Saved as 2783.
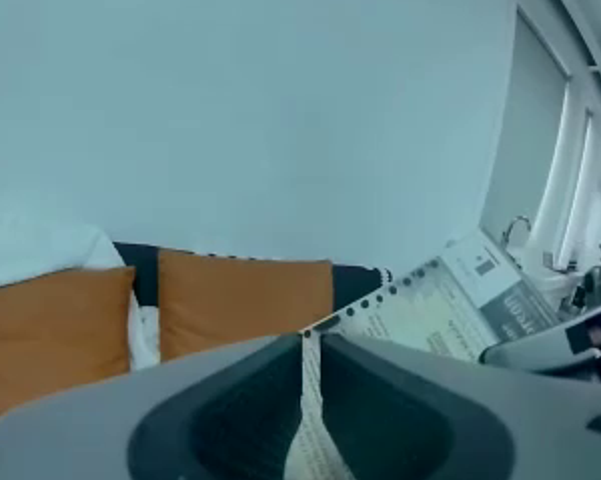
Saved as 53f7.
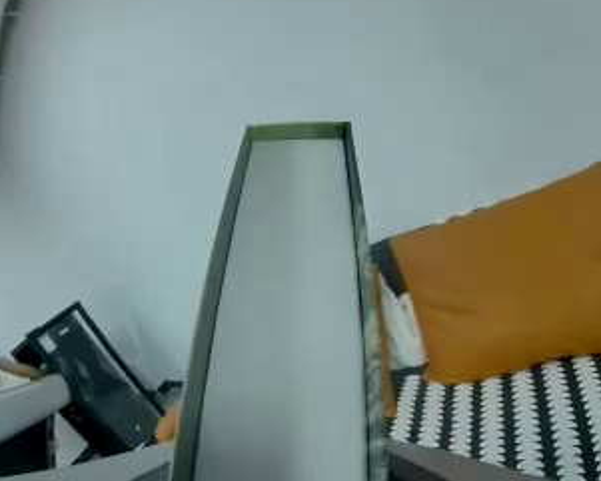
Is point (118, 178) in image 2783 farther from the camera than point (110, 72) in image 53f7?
no
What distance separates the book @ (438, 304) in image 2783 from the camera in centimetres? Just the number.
23.9
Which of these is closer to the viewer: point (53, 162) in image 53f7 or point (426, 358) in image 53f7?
point (426, 358) in image 53f7
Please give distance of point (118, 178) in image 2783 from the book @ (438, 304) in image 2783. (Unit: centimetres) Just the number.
81.1
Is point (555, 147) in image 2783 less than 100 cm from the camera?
no
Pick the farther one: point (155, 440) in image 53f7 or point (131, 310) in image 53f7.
point (131, 310) in image 53f7
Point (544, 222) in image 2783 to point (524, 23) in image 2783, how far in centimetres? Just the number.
178.5
